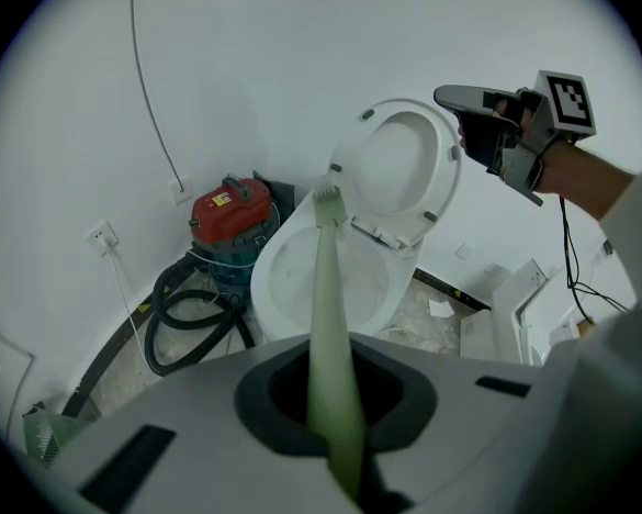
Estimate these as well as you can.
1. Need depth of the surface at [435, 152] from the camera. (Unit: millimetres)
Looks like 331 mm.
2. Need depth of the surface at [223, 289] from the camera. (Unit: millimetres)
Looks like 642 mm.
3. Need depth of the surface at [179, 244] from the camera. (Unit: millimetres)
Looks like 587 mm.
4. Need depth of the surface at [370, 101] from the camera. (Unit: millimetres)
Looks like 531 mm.
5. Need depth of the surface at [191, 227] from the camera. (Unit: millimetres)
Looks like 456 mm.
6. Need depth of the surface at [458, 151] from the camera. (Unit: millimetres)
Looks like 297 mm.
